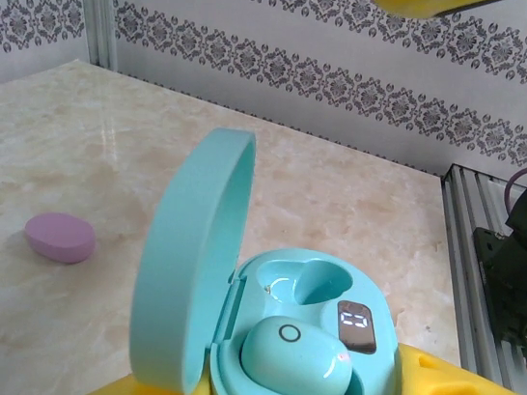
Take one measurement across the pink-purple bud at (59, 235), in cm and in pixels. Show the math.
Real span ≈ 4.6 cm
Edge pixels: (55, 261), (64, 214)
Span in the image = √((64 − 55)² + (261 − 214)²) = 48 px
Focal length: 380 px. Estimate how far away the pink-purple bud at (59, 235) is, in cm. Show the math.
Distance from the camera = focal length × real span / span in the image = 380 × 4.6 / 48 = 36.4 cm
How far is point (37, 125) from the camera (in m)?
0.511
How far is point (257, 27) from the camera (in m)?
0.672
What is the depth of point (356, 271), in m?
0.103
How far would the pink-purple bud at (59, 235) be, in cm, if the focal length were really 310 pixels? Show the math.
Distance from the camera = focal length × real span / span in the image = 310 × 4.6 / 48 = 29.7 cm
